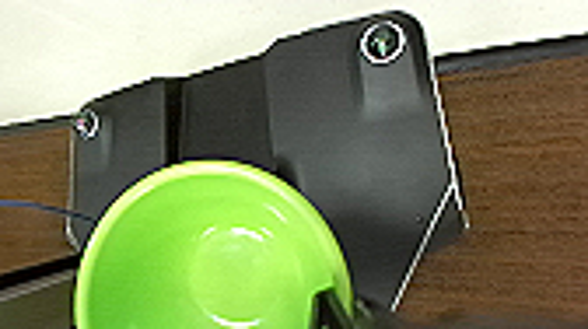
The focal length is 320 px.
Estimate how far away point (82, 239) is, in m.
0.571
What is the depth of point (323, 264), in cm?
16.4
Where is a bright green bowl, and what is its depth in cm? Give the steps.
Location: (211, 253)
Edge pixels: (85, 245), (337, 245)
Size in the image = 337 - 85 = 252 px
Real size ~ 12.7 cm
Depth = focal length * real size / size in the image = 320 * 12.7 / 252 = 16.1 cm
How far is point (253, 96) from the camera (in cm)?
52.1
